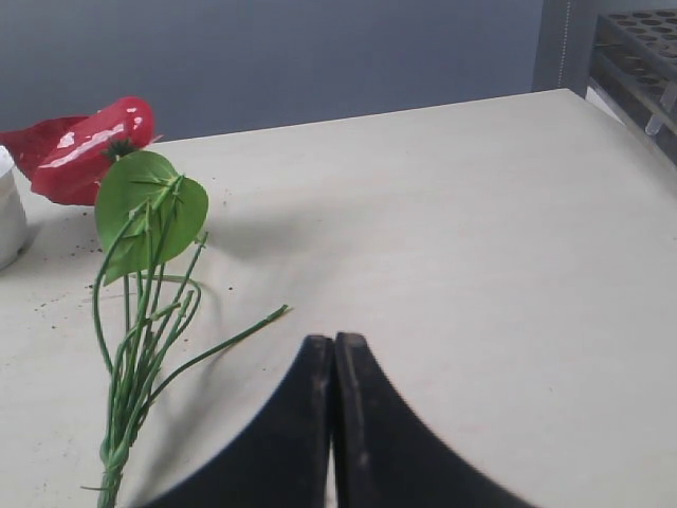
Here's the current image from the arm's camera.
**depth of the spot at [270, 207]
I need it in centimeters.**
approx. 52.0 cm

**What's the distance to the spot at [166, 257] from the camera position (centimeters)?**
approx. 36.1 cm

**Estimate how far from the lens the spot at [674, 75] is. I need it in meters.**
approx. 0.479 m

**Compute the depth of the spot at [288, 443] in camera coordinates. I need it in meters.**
approx. 0.073 m

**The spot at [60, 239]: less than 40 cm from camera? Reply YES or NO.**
NO

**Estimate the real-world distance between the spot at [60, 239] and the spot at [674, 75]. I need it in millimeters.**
approx. 595 mm

